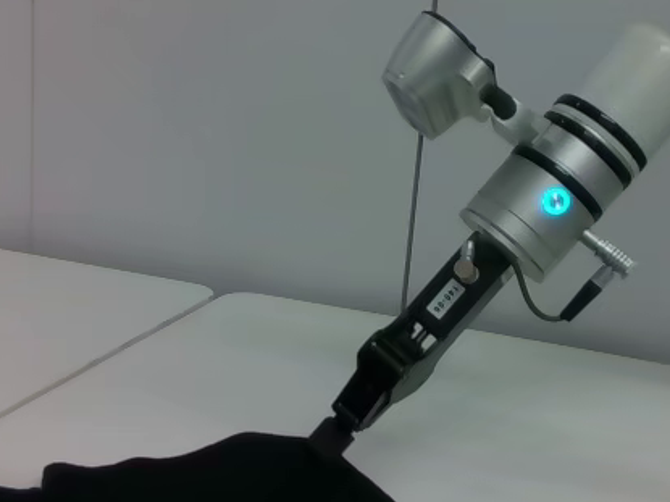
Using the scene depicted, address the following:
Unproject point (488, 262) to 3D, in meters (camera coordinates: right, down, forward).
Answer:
(0.077, 0.006, 0.490)

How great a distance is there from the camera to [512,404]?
2.202 feet

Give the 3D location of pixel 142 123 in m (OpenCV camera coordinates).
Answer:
(-0.173, -0.115, 0.888)

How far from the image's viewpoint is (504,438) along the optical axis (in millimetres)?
617

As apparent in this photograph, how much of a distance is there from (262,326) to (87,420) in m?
0.219

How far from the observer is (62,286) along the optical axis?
0.853 m

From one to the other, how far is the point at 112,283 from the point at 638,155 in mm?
520

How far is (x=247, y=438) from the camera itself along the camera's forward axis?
0.547 meters

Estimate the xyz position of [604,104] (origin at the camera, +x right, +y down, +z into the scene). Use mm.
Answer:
(134, -73, 490)

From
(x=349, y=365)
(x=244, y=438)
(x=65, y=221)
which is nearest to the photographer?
(x=244, y=438)

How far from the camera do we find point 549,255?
48.7 centimetres

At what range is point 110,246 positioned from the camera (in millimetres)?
929

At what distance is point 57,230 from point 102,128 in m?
0.113

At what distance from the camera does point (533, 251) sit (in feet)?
1.583

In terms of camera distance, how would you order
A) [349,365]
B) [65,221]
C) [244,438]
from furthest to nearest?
[65,221]
[349,365]
[244,438]

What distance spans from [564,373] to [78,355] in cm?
35.5

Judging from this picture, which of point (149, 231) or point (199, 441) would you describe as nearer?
point (199, 441)

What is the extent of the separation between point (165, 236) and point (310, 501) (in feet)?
1.536

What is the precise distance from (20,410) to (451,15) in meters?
0.443

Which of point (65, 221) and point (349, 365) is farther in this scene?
point (65, 221)

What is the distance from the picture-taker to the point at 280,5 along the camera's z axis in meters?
0.824

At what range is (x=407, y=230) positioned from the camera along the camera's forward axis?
0.842 metres
